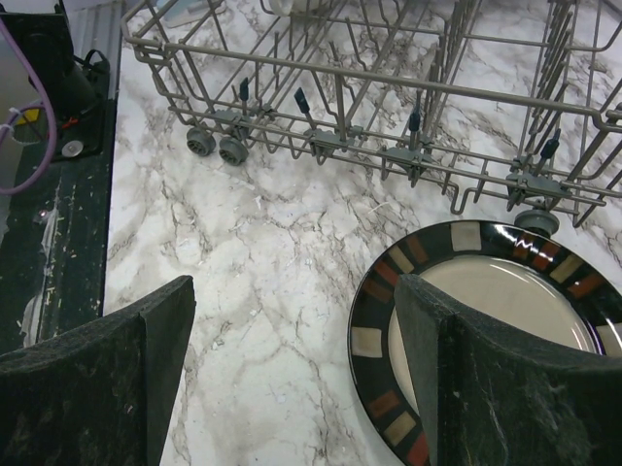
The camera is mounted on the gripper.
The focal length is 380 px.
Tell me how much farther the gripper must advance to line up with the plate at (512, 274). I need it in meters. roughly 0.102 m
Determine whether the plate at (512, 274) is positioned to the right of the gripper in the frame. yes
